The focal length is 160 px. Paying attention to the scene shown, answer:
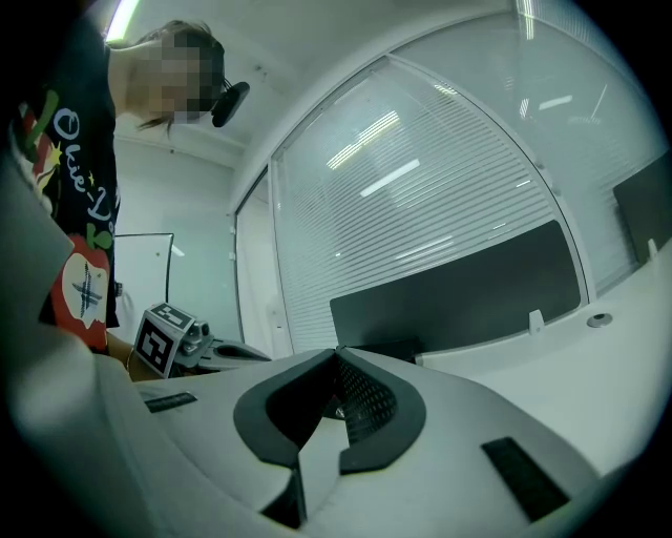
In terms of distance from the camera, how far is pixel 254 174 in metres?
1.336

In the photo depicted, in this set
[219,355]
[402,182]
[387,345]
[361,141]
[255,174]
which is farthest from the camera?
[255,174]

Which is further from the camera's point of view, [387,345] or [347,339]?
[347,339]

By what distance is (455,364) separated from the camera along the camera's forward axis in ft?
1.034

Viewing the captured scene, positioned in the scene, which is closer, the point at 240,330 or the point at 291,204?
the point at 291,204

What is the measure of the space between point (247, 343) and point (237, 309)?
356 mm

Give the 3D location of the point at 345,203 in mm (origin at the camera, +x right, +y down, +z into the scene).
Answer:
(38, -285, 668)

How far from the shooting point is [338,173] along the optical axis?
708 millimetres

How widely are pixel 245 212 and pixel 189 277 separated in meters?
0.929

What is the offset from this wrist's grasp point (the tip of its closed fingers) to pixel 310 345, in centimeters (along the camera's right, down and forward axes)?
(-12.8, 33.1, 63.6)

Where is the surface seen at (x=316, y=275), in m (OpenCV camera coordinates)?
(-0.098, 0.036, 0.744)

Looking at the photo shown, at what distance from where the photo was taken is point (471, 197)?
36.7 centimetres

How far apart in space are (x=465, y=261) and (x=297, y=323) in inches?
30.77

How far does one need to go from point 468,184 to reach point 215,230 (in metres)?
2.135

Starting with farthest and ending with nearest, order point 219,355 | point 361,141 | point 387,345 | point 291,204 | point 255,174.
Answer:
point 255,174 > point 291,204 > point 361,141 > point 387,345 > point 219,355

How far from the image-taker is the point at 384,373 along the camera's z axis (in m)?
0.067

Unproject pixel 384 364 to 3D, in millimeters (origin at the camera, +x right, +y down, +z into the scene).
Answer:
(26, 52, 77)

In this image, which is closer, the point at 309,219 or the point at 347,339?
the point at 347,339

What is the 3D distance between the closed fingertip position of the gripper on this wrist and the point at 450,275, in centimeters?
41.3

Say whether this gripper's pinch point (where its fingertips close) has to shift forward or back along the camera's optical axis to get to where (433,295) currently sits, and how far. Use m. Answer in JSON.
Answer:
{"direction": "forward", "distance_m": 0.294}

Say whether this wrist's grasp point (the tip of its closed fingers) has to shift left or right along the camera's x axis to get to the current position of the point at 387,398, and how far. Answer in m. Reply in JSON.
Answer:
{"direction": "right", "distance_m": 0.028}

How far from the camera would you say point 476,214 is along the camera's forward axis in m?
0.362

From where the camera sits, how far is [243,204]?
5.392ft

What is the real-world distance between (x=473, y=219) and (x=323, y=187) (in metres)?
0.668

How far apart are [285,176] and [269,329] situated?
4.688ft

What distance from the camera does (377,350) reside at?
402mm

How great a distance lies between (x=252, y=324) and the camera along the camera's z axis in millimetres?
1473
